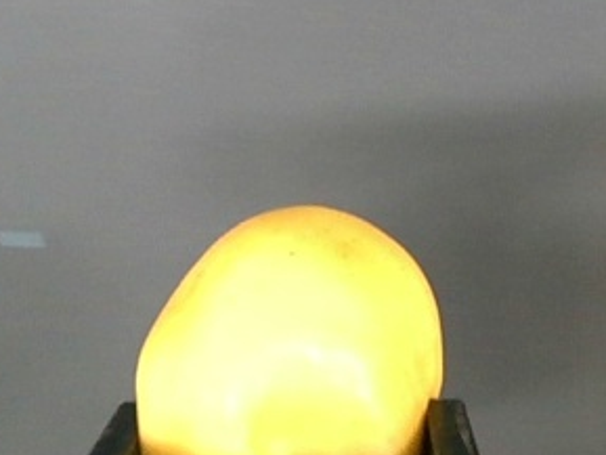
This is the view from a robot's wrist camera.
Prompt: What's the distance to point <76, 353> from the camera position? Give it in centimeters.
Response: 33.1

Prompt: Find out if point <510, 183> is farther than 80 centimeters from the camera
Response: nope

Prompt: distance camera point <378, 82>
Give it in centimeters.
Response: 30.8

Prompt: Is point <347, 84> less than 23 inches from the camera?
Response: yep

